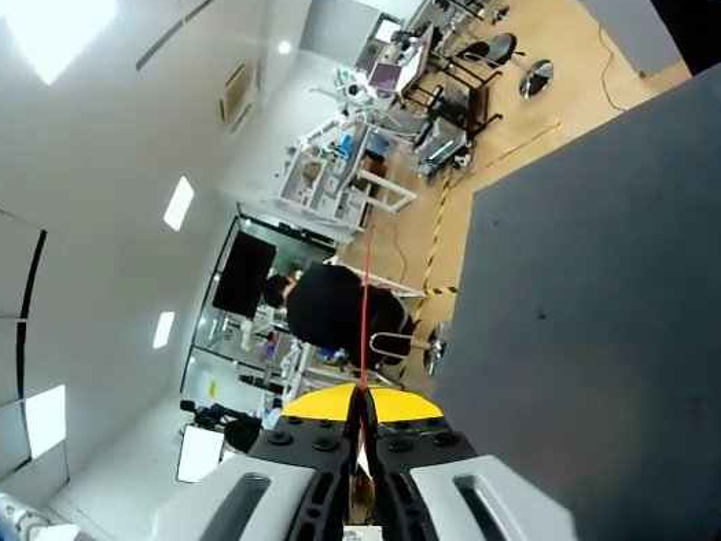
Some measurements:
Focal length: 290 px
How far into the scene is the point at [523, 216], counting from the camera? Reply in plain English.
Somewhere near 0.40 m.

How far off is the point at [565, 180] from whoever took this picture? Reply in plain English.
The depth is 0.32 m.

Let me know the depth of the point at [497, 35]. Reply in plain English.
Its depth is about 2.09 m.

Out of the point at [326, 205] and the point at [379, 96], which is closer in? Reply in plain English.
It's the point at [379, 96].

closer to camera: the point at [326, 317] or the point at [525, 455]? Reply in plain English.
The point at [525, 455], by the look of it.

